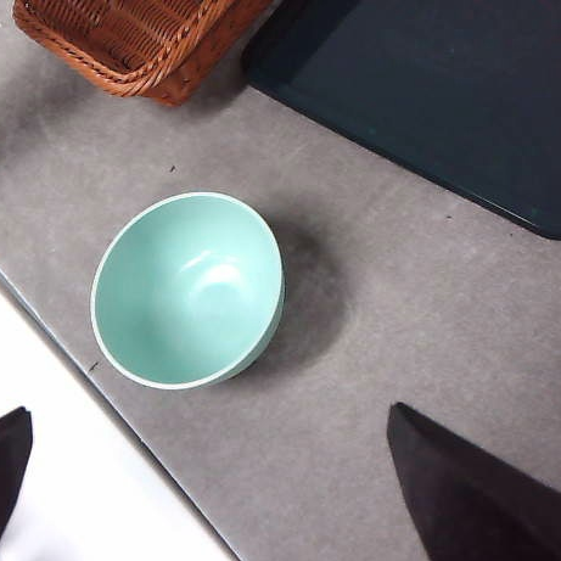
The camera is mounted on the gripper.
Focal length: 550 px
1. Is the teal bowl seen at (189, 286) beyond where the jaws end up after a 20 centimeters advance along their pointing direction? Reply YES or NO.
YES
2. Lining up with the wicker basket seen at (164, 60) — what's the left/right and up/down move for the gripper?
3.0 centimeters to the left, 8.2 centimeters up
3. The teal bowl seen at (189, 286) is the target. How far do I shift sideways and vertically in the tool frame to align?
1.5 centimeters to the left, 5.9 centimeters down
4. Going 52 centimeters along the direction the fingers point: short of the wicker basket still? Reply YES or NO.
NO
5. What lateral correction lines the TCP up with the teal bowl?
1.5 centimeters to the left
